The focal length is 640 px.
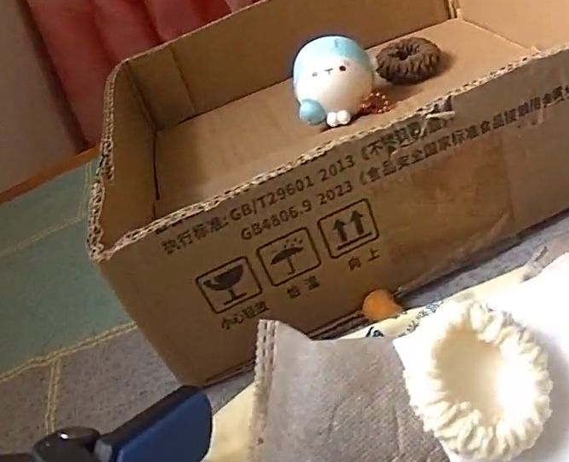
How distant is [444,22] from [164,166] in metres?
0.229

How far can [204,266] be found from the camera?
22.0cm

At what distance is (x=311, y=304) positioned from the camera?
0.793 feet

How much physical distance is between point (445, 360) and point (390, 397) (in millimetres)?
24

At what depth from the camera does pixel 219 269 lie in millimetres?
222

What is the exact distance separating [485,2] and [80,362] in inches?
13.04

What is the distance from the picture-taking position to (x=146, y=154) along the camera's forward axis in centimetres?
38.6

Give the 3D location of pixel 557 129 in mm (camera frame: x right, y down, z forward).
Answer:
(105, -40, 228)

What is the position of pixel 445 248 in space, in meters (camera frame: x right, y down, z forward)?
(0.063, 0.007, 0.245)

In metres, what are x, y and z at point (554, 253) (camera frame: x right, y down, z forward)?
(0.103, 0.009, 0.228)

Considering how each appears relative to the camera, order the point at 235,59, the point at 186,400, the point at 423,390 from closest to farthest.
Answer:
the point at 186,400, the point at 423,390, the point at 235,59

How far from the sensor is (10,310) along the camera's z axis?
351 millimetres

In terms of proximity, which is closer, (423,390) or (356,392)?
(423,390)

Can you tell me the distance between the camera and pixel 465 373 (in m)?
0.167

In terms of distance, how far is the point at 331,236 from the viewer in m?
0.228

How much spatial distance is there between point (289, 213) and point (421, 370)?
76 millimetres

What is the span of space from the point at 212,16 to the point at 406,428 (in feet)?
2.479

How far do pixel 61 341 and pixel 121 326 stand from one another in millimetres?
37

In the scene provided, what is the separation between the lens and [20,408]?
0.281 metres

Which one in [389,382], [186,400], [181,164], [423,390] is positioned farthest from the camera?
[181,164]

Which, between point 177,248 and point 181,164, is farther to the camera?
point 181,164

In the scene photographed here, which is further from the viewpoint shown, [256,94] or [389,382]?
[256,94]

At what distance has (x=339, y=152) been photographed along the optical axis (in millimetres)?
211
